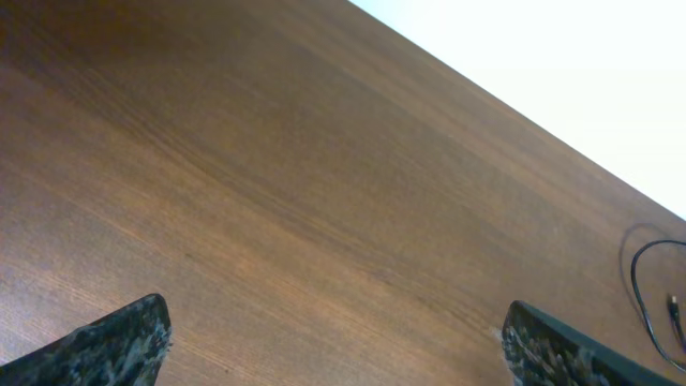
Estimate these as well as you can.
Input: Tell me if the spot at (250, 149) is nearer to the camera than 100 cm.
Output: Yep
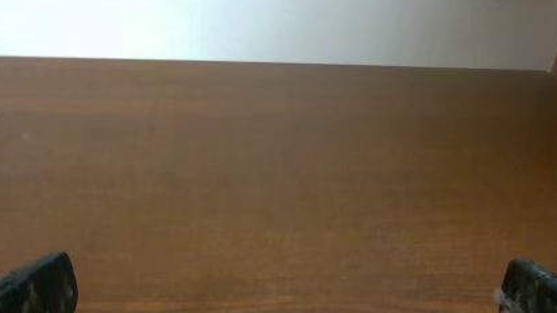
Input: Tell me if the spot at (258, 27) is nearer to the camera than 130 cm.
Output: Yep
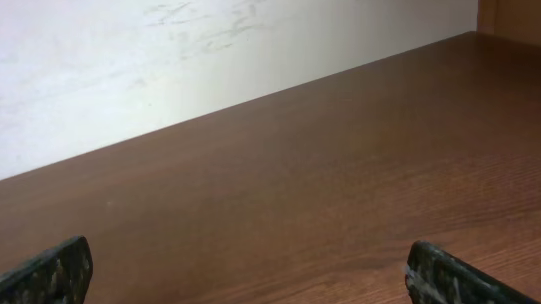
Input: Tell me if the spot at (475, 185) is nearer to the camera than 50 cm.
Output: Yep
